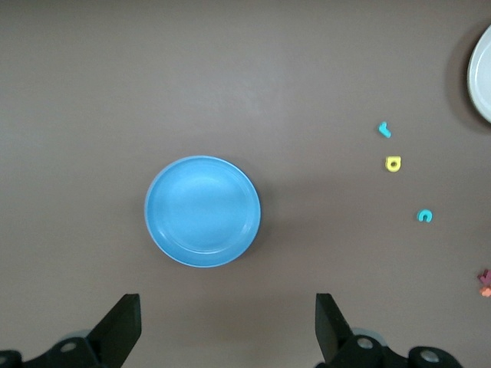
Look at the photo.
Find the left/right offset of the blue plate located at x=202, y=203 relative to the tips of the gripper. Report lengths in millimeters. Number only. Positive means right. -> -72
